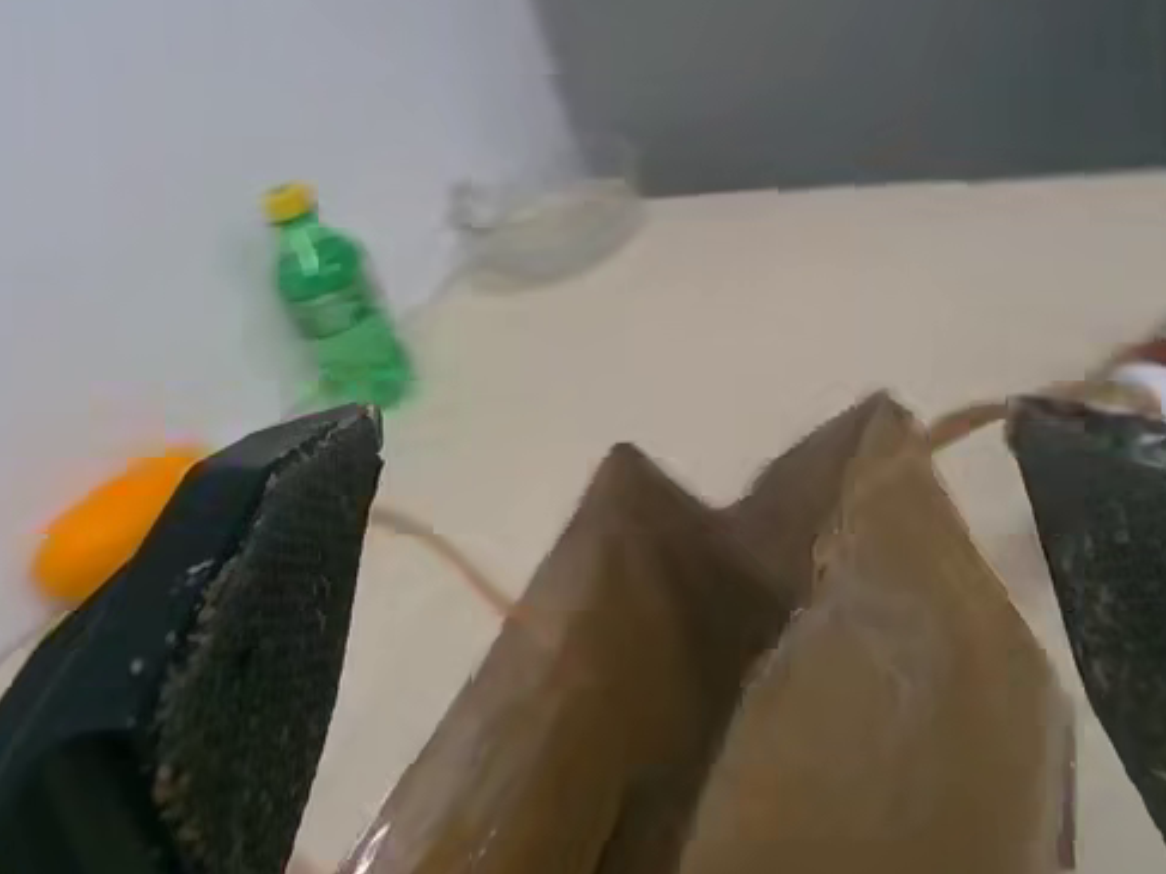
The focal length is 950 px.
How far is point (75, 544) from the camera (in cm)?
50.7
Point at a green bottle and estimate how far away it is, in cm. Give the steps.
Position in the image: (329, 295)
Opposite edges: (291, 312), (372, 283)
Size in the image = √((372 - 291)² + (312 - 283)²) = 86 px
Real size ≈ 5.3 cm
Depth = focal length × real size / size in the image = 950 × 5.3 / 86 = 58.5 cm
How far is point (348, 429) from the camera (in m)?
0.097
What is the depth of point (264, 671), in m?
0.072
